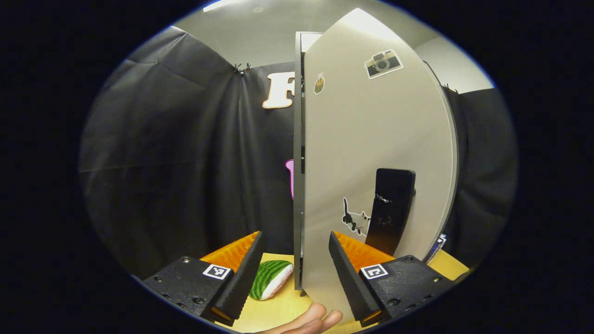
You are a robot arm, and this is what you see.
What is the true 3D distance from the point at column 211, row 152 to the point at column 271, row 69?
Around 68.0 cm

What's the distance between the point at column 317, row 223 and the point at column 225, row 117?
Around 73.1 cm

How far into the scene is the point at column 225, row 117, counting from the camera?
Around 67.9 cm

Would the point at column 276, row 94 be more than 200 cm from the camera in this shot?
No

